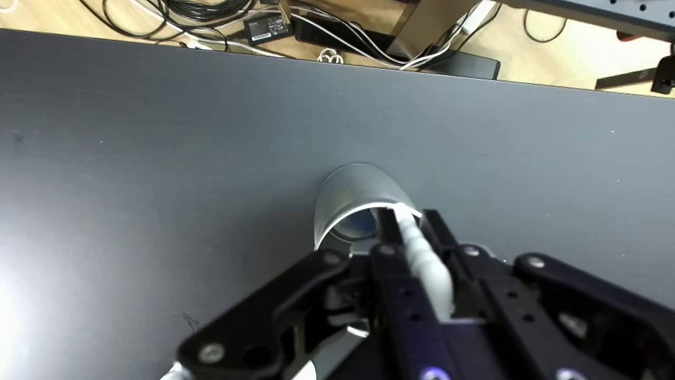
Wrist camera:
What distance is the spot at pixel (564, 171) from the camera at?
It's about 45.5 centimetres away.
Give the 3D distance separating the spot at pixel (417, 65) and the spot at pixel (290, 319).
approx 116.8 centimetres
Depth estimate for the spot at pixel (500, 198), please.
It's roughly 46.0 centimetres from the lens.
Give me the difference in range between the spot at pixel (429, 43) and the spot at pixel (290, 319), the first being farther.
It's 79.9 centimetres farther away.
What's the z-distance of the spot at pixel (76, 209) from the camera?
Roughly 46.1 centimetres from the viewpoint.
